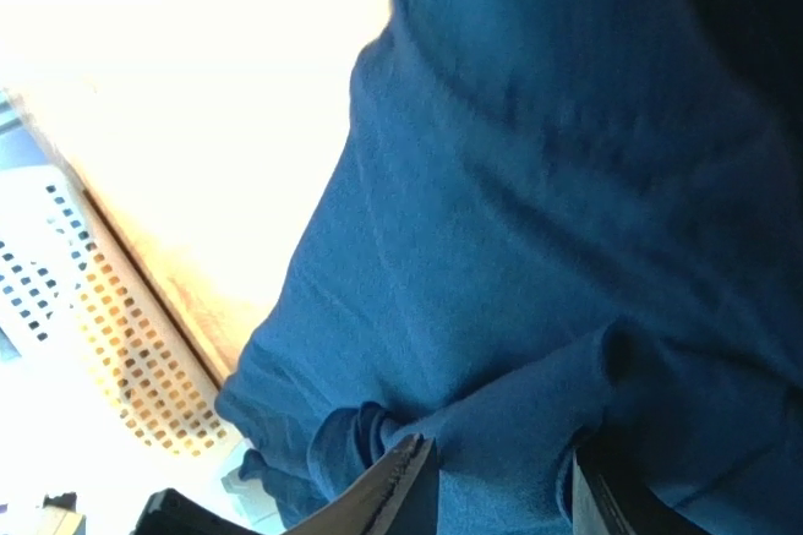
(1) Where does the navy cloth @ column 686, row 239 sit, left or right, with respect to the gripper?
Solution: right
